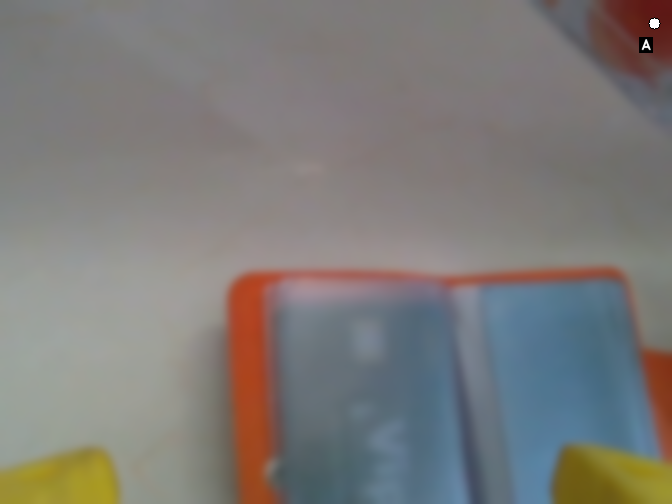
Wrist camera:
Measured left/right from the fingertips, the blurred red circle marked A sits 12.9 centimetres to the right.
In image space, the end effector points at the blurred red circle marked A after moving up.
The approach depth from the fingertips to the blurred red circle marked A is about 15.2 centimetres.
